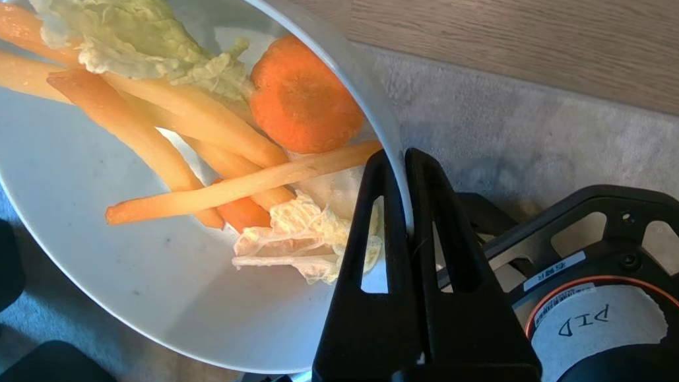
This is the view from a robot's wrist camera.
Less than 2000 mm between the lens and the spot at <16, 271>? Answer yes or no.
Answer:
yes
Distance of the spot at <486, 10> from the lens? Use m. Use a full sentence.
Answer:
The distance from the camera to the spot at <486, 10> is 0.66 m.
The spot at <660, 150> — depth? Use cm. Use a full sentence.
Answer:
The z-distance from the camera to the spot at <660, 150> is 68 cm.
